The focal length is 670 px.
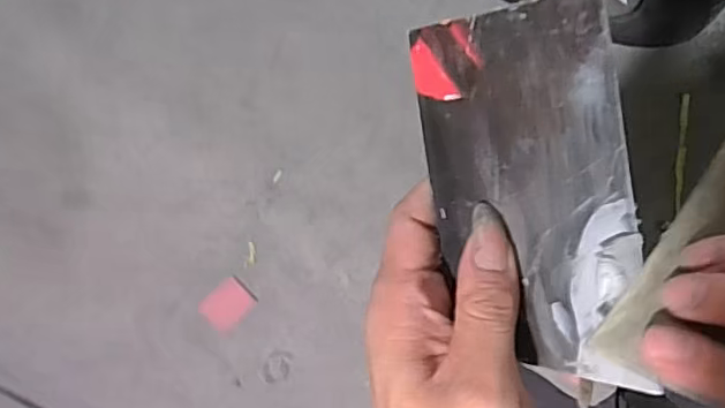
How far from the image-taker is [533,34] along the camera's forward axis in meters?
0.251

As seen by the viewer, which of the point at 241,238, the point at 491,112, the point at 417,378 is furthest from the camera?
the point at 241,238

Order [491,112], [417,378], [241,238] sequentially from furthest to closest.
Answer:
[241,238] > [491,112] > [417,378]

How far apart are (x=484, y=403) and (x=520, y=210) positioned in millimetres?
76

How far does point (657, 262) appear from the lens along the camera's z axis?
0.226 meters

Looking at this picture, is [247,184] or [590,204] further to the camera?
[247,184]

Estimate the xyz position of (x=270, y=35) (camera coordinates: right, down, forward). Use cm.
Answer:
(-16.8, -32.3, 139.4)

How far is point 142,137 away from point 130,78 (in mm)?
113

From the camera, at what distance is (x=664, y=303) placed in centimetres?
22.1

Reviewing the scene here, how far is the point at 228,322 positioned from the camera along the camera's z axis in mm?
1395

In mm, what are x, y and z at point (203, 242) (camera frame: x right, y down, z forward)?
(-315, 84, 1442)

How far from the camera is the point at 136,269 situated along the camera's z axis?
1.446m

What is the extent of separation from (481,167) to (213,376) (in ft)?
4.101

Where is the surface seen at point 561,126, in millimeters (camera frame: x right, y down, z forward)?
(74, -29, 244)

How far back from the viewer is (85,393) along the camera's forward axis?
56.91 inches

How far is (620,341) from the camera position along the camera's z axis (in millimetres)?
216

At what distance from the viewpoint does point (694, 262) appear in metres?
0.224

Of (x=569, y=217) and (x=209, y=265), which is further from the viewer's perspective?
(x=209, y=265)

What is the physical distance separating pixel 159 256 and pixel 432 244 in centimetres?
126.6

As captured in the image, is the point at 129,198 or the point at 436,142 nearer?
the point at 436,142

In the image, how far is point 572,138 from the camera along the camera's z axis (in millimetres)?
242

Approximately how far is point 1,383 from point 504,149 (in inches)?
60.46

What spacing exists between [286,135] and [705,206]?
3.990ft
